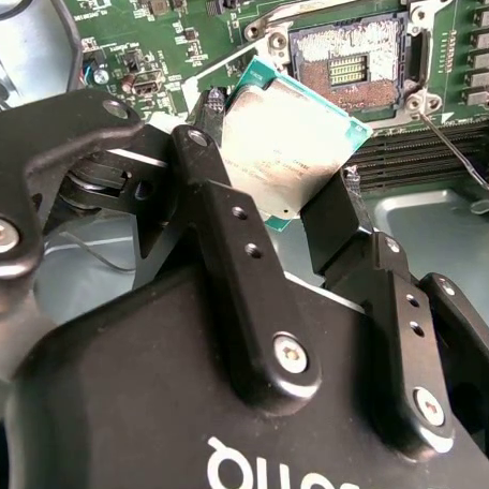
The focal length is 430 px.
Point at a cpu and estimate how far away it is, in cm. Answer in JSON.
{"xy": [296, 120], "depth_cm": 14.3}
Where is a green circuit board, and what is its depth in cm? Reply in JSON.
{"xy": [174, 31], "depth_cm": 21.7}
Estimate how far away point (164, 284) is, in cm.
7.7
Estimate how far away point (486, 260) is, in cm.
23.8
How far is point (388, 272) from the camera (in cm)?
10.7
